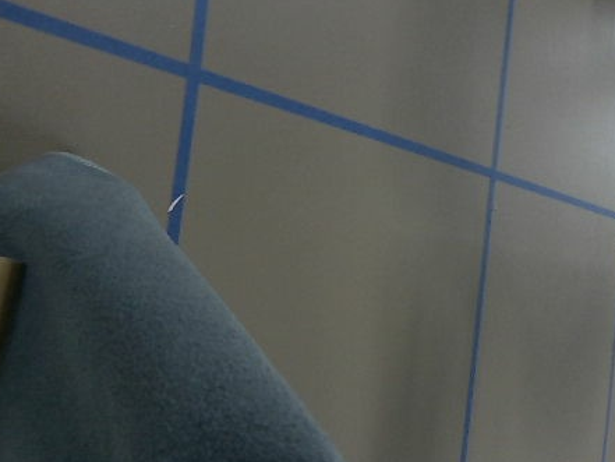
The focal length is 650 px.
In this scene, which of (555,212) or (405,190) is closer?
(405,190)

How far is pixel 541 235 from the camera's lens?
79.0cm

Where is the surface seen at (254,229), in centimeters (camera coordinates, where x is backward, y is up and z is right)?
(-47.4, 0.1, -3.9)

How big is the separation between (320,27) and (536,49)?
1.189 ft

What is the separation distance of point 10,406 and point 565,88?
756mm

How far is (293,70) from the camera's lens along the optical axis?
49.1 centimetres

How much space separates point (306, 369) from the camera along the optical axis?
52.1cm

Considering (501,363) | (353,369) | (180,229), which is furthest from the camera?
(501,363)

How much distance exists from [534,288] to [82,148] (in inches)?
23.11

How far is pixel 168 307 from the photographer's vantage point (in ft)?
0.762

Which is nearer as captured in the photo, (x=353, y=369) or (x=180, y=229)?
(x=180, y=229)

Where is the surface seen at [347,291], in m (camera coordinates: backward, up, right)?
(-0.550, -0.051, 0.034)

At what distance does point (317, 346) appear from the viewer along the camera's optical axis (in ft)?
1.734

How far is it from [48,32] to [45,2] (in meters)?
0.017

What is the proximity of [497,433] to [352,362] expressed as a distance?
27.8cm

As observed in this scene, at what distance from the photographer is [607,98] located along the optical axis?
90.8 cm

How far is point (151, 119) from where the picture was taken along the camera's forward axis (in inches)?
16.10

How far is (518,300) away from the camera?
2.484 feet

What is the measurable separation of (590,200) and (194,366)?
807mm

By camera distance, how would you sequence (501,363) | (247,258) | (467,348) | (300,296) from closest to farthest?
(247,258), (300,296), (467,348), (501,363)

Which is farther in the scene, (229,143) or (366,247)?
(366,247)

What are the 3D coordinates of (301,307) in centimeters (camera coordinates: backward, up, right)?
(-51.3, -6.0, -0.4)

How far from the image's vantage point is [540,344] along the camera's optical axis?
0.803 m
